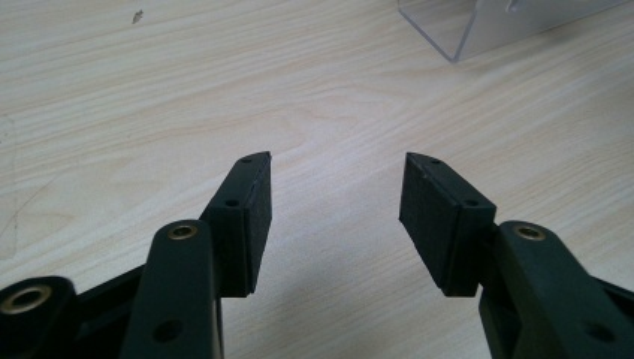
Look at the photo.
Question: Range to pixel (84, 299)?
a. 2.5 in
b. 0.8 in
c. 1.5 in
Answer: a. 2.5 in

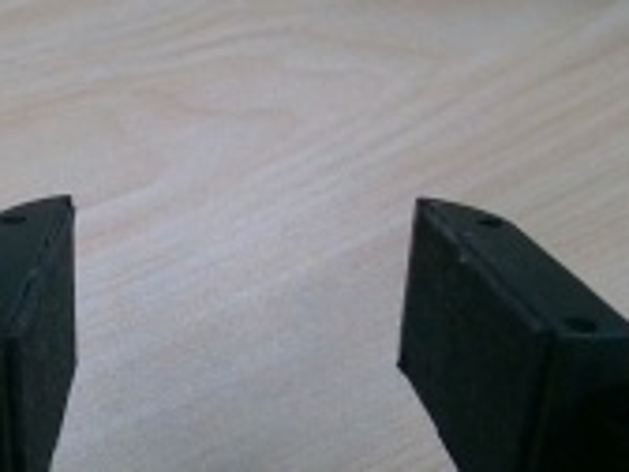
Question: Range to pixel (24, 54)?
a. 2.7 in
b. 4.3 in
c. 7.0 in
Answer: c. 7.0 in

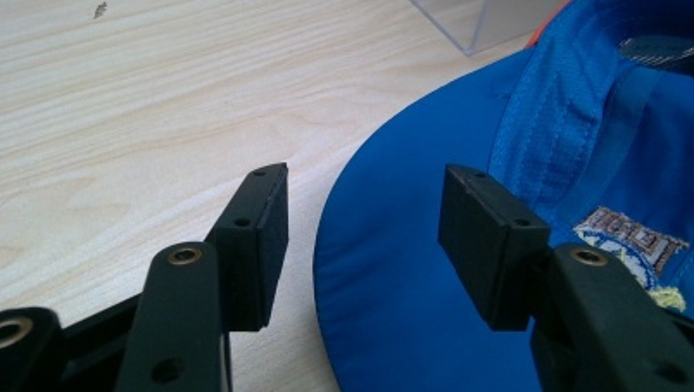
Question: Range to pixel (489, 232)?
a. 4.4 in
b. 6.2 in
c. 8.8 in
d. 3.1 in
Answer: d. 3.1 in

